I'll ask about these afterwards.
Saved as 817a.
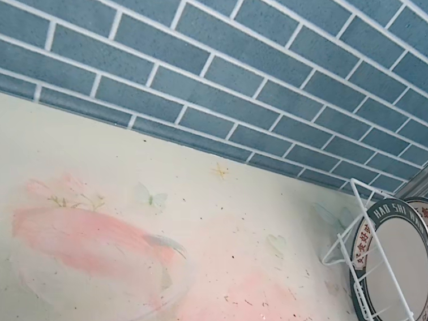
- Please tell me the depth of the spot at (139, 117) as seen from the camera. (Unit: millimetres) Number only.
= 576
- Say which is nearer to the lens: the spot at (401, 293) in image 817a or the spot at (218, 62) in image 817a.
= spot at (401, 293) in image 817a
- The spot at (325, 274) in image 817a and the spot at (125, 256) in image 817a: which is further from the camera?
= spot at (325, 274) in image 817a
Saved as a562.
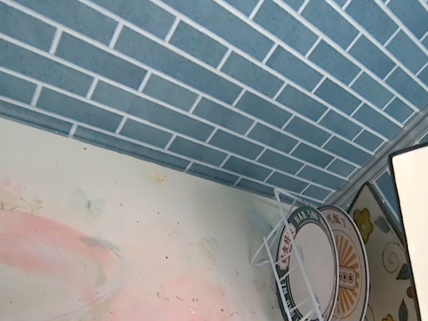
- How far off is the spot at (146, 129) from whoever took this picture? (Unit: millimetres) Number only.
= 652
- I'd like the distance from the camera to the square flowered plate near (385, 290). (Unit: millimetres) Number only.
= 499
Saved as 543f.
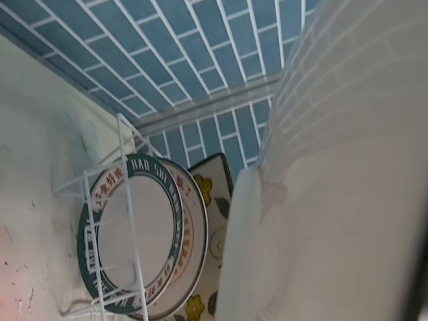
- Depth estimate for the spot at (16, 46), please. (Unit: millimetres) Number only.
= 515
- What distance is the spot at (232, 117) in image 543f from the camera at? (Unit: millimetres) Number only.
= 846
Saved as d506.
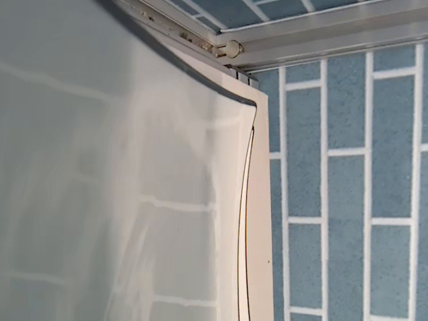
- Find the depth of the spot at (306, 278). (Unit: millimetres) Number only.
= 382
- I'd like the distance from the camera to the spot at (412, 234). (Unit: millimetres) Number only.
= 340
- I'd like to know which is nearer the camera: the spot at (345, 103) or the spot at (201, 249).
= spot at (201, 249)
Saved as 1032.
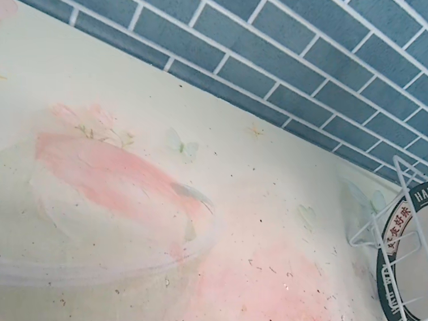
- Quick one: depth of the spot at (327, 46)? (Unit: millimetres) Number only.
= 552
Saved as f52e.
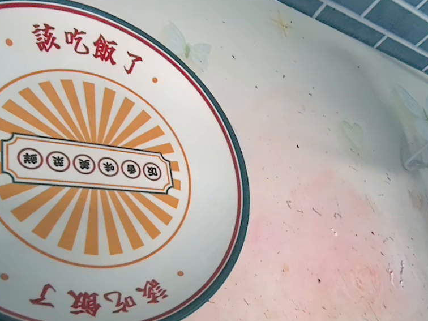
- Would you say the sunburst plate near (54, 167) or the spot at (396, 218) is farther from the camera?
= spot at (396, 218)
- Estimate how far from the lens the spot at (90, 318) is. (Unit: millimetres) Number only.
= 182
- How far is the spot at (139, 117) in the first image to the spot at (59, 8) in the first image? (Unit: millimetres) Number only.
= 164
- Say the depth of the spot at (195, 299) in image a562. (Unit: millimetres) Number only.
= 498
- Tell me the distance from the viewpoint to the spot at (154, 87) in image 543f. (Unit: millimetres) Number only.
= 764
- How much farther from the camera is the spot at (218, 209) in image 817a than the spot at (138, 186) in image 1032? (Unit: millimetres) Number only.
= 144
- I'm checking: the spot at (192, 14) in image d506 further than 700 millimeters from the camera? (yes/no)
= No
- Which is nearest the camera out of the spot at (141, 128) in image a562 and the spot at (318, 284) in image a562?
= spot at (318, 284) in image a562
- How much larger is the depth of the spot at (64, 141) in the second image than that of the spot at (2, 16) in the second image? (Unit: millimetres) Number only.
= 81
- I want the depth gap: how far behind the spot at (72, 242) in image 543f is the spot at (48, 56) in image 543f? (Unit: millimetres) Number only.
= 114
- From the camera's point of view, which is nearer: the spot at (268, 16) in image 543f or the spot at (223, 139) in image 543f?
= spot at (268, 16) in image 543f
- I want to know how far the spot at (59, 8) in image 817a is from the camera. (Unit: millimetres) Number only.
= 461
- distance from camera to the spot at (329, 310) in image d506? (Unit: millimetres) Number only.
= 371
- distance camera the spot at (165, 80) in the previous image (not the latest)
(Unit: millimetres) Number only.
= 509
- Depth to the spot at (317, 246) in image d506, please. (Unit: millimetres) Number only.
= 377
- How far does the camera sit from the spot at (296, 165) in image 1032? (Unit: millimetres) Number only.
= 567
